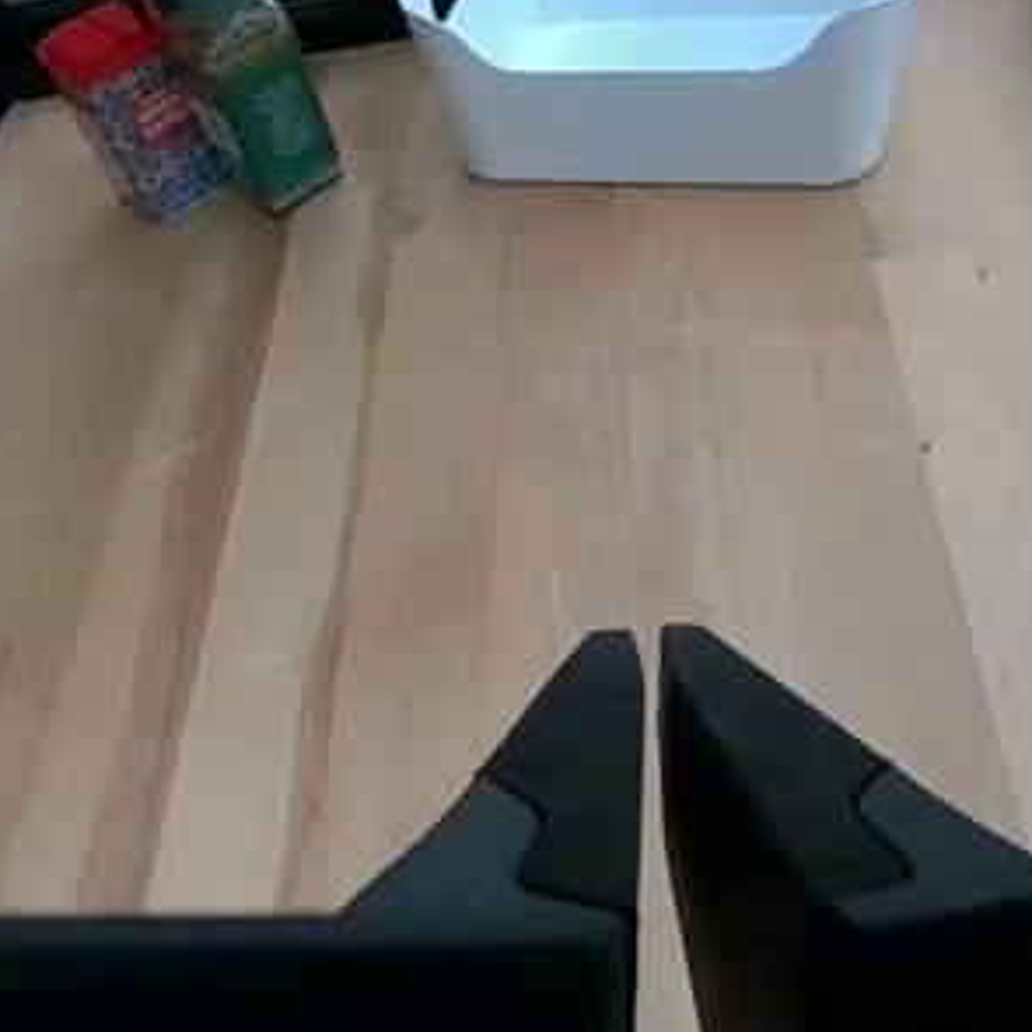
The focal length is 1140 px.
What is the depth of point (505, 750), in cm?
7.8
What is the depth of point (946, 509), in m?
0.348
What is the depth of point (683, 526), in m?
0.362
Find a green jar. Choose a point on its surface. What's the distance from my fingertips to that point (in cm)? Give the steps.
Where the fingertips would meet: at (639, 667), depth ≈ 10.9 cm
Green jar: at (232, 47), depth ≈ 44.7 cm
Ahead = object depth - fingertip depth = 44.7 - 10.9 = 33.8 cm
Right of the fingertips ≈ -12.8 cm
Down from the fingertips ≈ -18.8 cm
Straight-line distance = sqrt(ahead^2 + right^2 + down^2) = sqrt(33.8^2 + (-12.8)^2 + (-18.8)^2) = 40.7 cm
